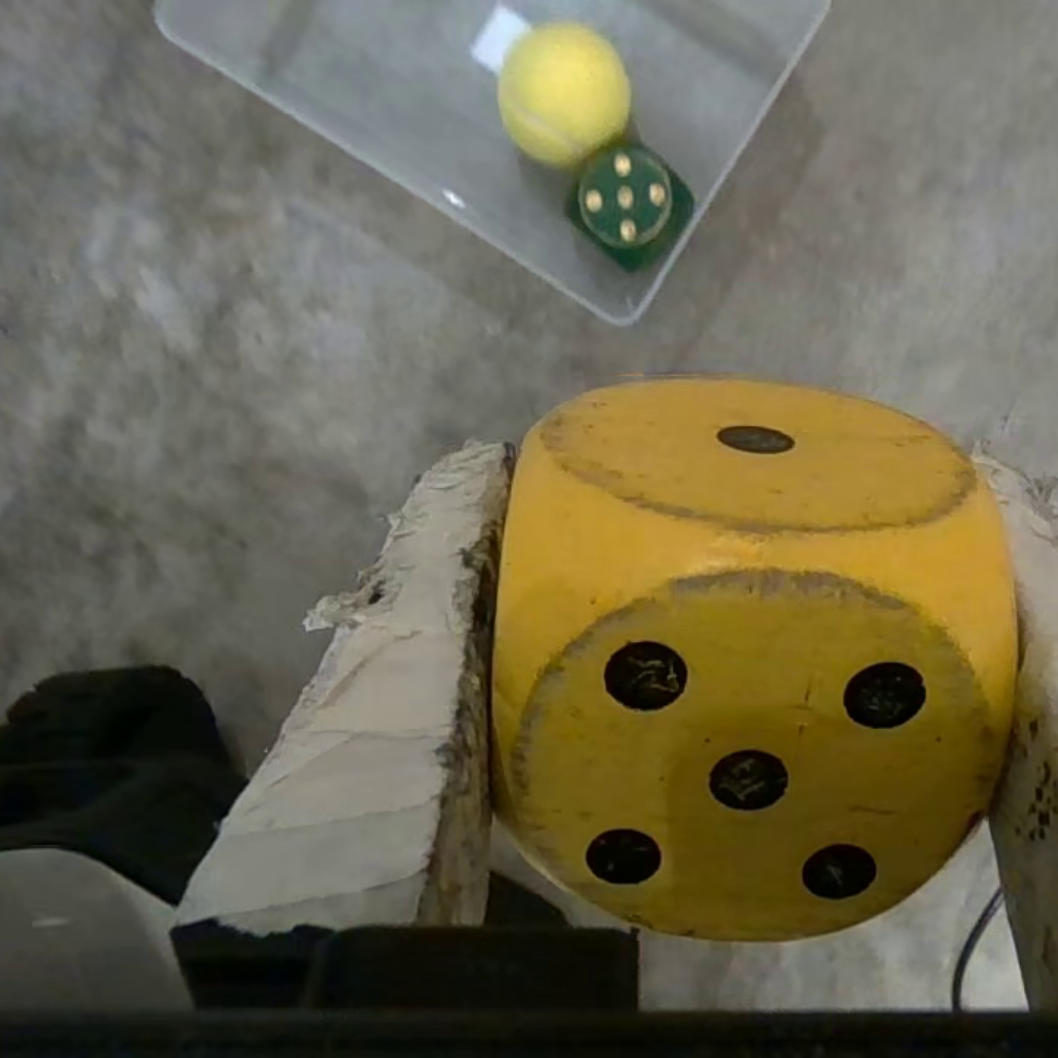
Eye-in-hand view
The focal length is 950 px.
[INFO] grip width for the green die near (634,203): 5.6 cm.
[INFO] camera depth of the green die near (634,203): 45.9 cm.
